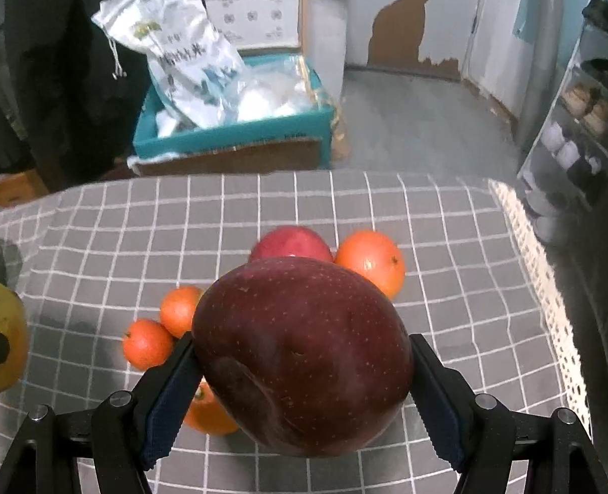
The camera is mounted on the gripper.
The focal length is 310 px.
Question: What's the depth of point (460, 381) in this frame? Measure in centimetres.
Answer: 7.9 centimetres

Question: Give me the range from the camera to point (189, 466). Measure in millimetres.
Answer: 187 millimetres

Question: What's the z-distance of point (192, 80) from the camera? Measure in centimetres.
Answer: 47.1 centimetres

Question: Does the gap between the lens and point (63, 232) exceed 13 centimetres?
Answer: yes

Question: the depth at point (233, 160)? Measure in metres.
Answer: 0.521 metres

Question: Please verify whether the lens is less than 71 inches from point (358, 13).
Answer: yes

